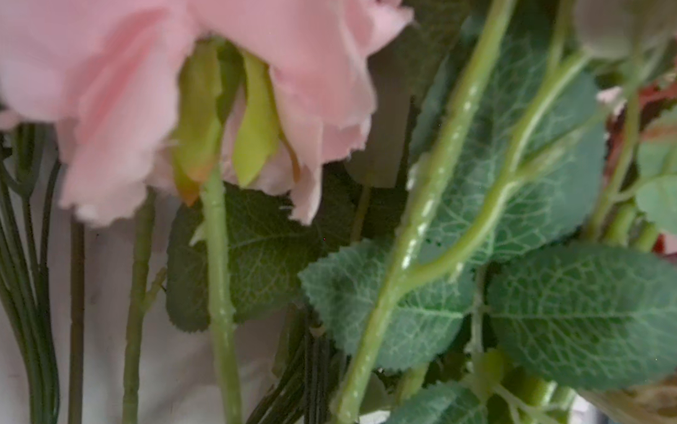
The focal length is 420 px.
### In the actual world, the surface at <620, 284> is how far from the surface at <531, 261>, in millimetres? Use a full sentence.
Taking depth into account, the surface at <620, 284> and the surface at <531, 261> are 16 millimetres apart.

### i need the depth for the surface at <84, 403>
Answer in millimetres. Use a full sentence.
The range from the camera to the surface at <84, 403> is 139 millimetres.

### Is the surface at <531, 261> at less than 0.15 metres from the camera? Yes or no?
Yes.

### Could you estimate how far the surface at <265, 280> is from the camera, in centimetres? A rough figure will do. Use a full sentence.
The range from the camera to the surface at <265, 280> is 9 centimetres.

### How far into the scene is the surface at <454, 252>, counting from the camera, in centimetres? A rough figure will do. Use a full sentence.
The depth of the surface at <454, 252> is 8 centimetres.

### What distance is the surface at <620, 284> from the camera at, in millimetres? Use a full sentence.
The depth of the surface at <620, 284> is 86 millimetres.

